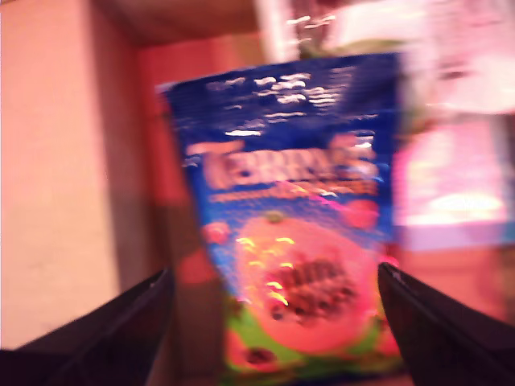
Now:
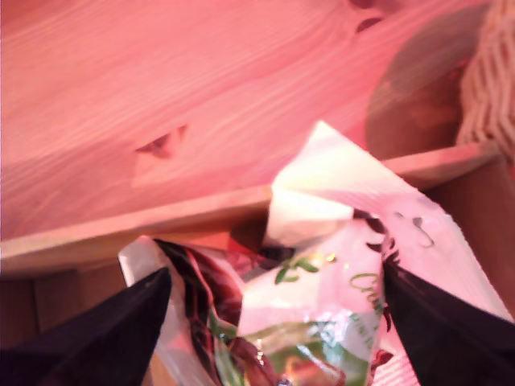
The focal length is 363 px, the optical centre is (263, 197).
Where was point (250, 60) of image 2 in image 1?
out of view
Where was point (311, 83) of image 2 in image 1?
out of view
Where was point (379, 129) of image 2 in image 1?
out of view
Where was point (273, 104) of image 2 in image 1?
out of view
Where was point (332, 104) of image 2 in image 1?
out of view
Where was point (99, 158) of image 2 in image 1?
out of view
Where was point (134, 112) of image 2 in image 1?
out of view
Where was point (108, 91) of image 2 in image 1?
out of view
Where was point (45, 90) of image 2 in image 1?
out of view
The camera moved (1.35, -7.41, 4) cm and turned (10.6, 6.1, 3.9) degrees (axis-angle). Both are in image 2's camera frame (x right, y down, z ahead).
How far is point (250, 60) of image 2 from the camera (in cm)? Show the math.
Same point in image 1: out of view, so can't triangulate
Estimated depth ≈ 20.1 cm
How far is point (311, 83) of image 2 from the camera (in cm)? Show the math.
Same point in image 1: out of view, so can't triangulate
Estimated depth ≈ 20.1 cm
